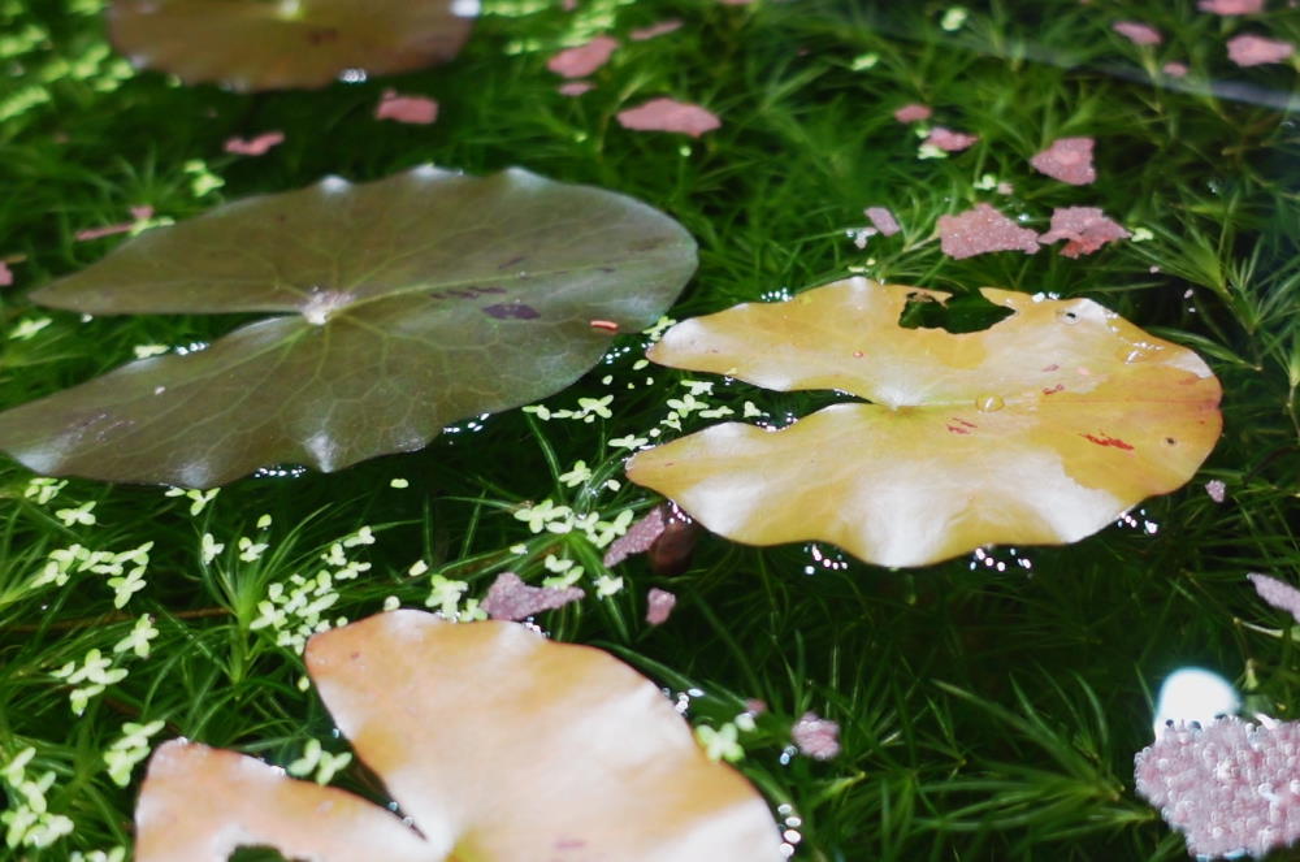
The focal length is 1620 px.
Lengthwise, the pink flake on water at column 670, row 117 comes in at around 2.4 centimetres.
